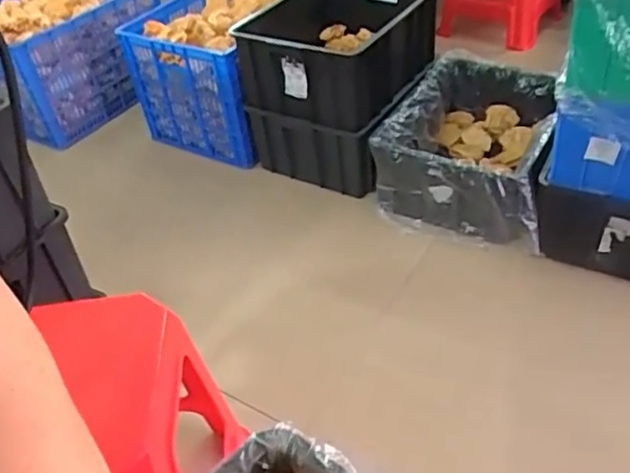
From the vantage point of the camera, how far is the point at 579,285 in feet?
4.478

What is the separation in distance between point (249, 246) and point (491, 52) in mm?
1090

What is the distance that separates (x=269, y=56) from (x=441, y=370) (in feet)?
2.684

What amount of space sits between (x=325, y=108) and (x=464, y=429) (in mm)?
799

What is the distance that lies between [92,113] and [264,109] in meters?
0.687

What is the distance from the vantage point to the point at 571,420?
1238mm

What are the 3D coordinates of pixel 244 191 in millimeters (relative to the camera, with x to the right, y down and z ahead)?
(-206, -130, 1747)

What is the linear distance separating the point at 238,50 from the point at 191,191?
1.562 ft

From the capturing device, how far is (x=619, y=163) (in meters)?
1.192

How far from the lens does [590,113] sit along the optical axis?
1104 mm

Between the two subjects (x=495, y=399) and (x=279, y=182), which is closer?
(x=495, y=399)

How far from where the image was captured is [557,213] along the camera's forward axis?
128.9 cm

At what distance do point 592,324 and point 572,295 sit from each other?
7.4cm

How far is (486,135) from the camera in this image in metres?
1.608

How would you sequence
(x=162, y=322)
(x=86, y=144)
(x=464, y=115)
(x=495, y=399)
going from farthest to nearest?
(x=86, y=144) → (x=464, y=115) → (x=495, y=399) → (x=162, y=322)

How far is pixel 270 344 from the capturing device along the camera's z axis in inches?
59.44

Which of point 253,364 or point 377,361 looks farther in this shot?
point 253,364

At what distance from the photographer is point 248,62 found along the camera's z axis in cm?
148.7

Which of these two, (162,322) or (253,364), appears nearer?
(162,322)

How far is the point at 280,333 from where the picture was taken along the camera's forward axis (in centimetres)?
150.3

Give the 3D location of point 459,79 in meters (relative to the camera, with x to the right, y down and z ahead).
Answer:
(0.387, -0.420, 1.615)

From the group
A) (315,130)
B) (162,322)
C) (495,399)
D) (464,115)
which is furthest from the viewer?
(464,115)

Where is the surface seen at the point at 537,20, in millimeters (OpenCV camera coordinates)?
(728, -706, 1964)
